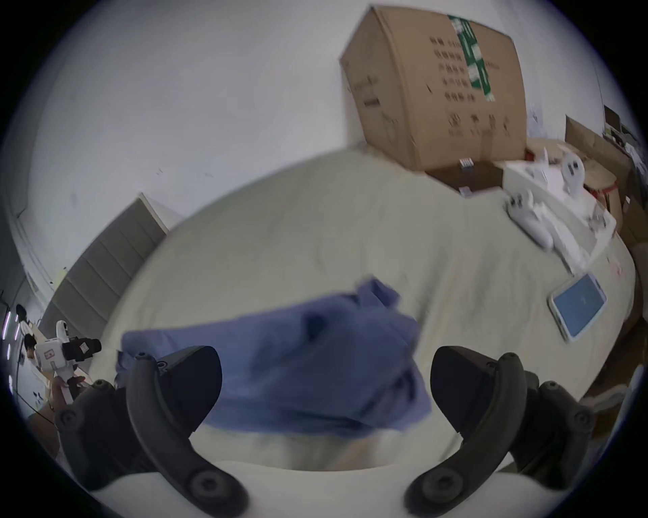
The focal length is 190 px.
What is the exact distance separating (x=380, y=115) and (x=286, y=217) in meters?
0.51

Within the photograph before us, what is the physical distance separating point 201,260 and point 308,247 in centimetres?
35.3

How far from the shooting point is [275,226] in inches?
18.31

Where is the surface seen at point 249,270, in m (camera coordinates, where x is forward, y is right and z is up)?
(0.366, -0.149, -0.023)

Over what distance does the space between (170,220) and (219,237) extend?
98.7 centimetres

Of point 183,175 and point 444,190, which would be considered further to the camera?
point 183,175

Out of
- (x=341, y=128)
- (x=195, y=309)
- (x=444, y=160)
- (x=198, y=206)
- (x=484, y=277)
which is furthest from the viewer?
(x=198, y=206)

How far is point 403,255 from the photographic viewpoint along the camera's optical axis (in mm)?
274

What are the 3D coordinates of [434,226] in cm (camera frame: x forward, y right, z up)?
(29.3, 19.1, 5.6)

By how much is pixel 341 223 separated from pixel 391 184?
184 mm

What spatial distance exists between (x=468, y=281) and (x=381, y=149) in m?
0.69

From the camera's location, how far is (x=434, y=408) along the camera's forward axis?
0.12 meters

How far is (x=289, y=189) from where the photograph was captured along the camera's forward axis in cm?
64.7

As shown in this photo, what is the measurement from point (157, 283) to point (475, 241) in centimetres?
88.4

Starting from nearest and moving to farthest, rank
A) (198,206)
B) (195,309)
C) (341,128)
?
(195,309) < (341,128) < (198,206)

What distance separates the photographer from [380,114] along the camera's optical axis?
0.53 meters

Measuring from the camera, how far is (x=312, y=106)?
772 millimetres

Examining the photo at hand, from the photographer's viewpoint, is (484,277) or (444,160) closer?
(484,277)

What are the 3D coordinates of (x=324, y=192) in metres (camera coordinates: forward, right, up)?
(0.523, 0.002, 0.191)

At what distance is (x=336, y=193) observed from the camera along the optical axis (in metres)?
0.49

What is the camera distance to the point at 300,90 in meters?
0.71

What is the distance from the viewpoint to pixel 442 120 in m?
0.35

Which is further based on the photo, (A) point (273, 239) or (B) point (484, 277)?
(A) point (273, 239)
